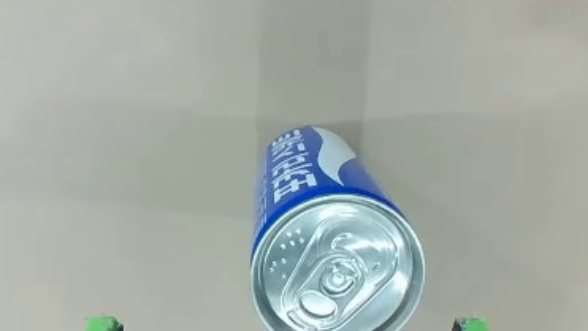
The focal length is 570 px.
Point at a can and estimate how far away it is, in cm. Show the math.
Pixel: (335, 262)
Opposite edges: (254, 241), (417, 241)
Size in the image = 417 − 254 = 163 px
Actual size ≈ 4.8 cm
Distance = focal length × actual size / size in the image = 570 × 4.8 / 163 = 16.8 cm
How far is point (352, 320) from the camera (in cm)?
17.3
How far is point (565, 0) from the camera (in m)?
0.273
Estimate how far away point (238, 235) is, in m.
0.301
